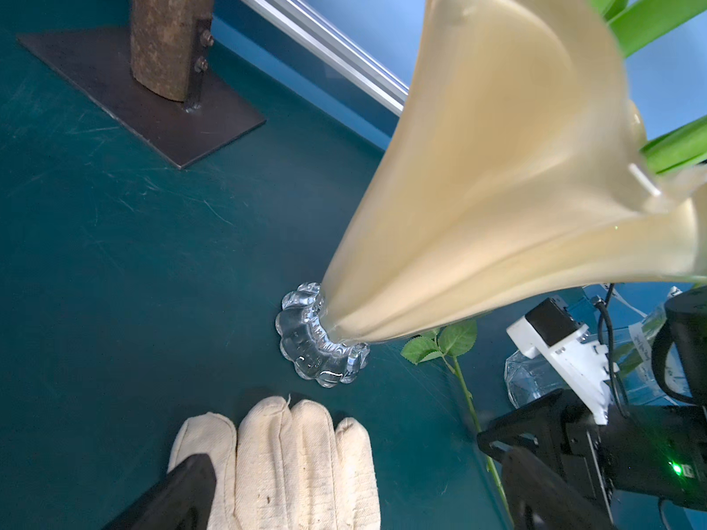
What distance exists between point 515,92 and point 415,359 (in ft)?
0.825

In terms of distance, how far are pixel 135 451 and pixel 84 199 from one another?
0.158m

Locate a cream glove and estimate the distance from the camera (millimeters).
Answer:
(290, 459), 183 millimeters

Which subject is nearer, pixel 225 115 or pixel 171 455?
pixel 171 455

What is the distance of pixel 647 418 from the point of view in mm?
192

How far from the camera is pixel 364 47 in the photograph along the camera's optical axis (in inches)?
16.06

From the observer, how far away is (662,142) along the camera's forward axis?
128 mm

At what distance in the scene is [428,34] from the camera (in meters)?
0.092

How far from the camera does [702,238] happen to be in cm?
8.7

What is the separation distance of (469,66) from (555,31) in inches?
0.81

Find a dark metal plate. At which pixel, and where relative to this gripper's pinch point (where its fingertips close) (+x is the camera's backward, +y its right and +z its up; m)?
(138,91), offset (-0.181, -0.190, 0.197)

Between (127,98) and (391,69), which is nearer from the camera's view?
(127,98)

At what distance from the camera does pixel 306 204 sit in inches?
12.61

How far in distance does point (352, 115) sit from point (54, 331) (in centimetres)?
40.0

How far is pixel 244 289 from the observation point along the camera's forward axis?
0.237 metres

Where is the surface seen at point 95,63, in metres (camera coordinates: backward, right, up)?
(-0.263, -0.216, 0.157)

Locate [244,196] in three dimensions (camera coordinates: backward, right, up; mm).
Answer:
(-282, -101, 58)

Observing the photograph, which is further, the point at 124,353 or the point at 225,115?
the point at 225,115

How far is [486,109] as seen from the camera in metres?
0.089
